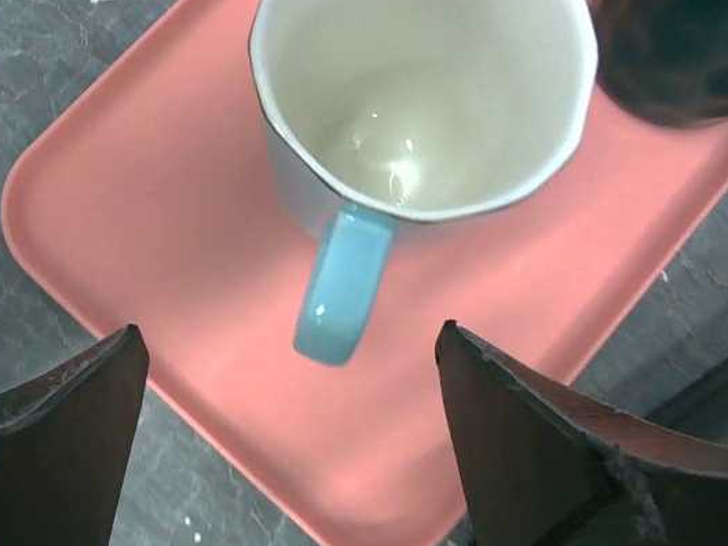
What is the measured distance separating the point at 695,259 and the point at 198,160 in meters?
0.217

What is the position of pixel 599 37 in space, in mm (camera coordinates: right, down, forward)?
(97, -99, 260)

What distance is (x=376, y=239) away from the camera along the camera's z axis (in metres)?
0.145

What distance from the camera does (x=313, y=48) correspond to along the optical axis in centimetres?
17.7

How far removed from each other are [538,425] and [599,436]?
0.010 metres

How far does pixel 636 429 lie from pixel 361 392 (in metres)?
0.160

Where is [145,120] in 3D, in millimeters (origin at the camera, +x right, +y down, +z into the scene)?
(-92, -64, 239)

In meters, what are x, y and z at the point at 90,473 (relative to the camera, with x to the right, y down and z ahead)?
(-0.050, 0.037, 0.103)

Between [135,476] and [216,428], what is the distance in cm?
3.8

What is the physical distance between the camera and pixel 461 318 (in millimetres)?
251

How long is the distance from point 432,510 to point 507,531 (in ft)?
0.462

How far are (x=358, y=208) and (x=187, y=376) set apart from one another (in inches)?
5.00

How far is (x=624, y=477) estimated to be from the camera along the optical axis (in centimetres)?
7.0

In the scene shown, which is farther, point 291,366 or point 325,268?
point 291,366

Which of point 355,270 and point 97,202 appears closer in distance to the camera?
point 355,270

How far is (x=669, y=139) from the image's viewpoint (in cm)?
27.5

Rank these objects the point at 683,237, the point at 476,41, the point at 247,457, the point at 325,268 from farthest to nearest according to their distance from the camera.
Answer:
the point at 683,237 > the point at 247,457 > the point at 476,41 > the point at 325,268

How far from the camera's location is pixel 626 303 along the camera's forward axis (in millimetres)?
250

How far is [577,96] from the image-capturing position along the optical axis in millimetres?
147

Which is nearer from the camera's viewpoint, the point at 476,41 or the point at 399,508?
the point at 476,41

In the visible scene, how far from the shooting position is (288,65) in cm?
16.3

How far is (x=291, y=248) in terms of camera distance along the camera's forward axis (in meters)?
0.243

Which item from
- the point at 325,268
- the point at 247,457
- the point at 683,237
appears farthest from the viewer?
the point at 683,237
